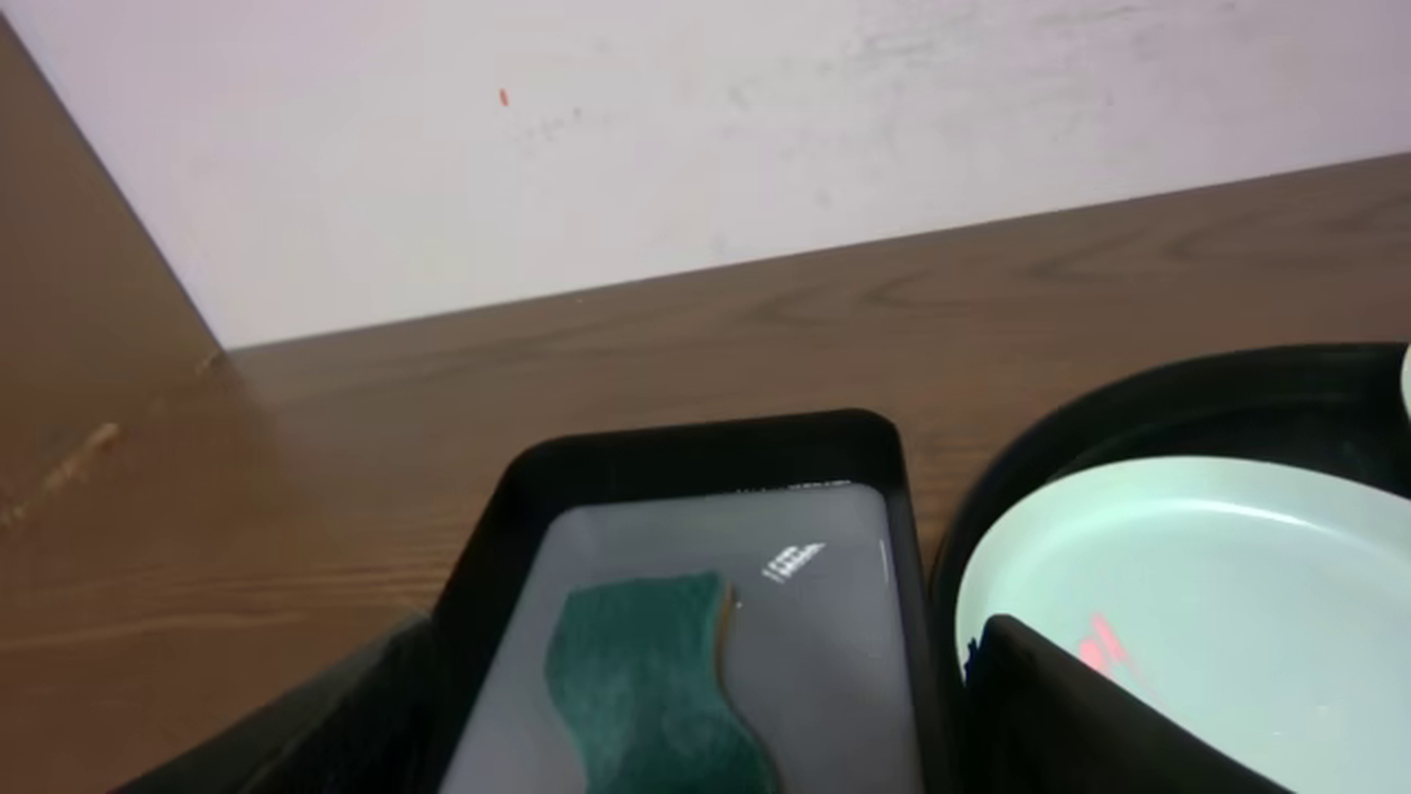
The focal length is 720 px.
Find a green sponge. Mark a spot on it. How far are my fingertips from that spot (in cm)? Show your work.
Where the fingertips would meet: pixel (703, 651), depth ≈ 9.5 cm
Green sponge: pixel (664, 739), depth ≈ 22.6 cm
Ahead = object depth - fingertip depth = 22.6 - 9.5 = 13.1 cm
Right of the fingertips ≈ -1.4 cm
Down from the fingertips ≈ 7.5 cm
Straight-line distance = √(ahead² + right² + down²) = √(13.1² + (-1.4)² + 7.5²) = 15.2 cm
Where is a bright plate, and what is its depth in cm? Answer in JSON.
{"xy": [1207, 572], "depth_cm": 26.3}
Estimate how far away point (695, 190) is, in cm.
57.7
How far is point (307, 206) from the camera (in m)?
0.60
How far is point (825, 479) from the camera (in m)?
0.35
